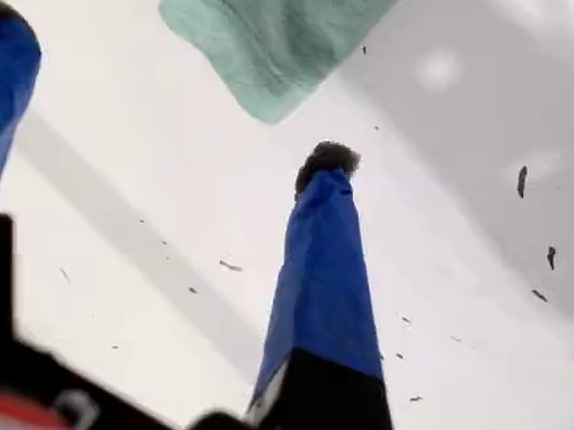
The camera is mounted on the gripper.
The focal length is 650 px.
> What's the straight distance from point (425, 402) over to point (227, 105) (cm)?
14.2 cm.
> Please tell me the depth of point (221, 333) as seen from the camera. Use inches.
11.7 in.
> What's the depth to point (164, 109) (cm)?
23.4 cm.
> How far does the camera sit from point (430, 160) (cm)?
19.4 cm.
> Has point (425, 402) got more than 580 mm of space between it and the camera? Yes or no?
No.
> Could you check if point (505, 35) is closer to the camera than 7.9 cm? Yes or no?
No.
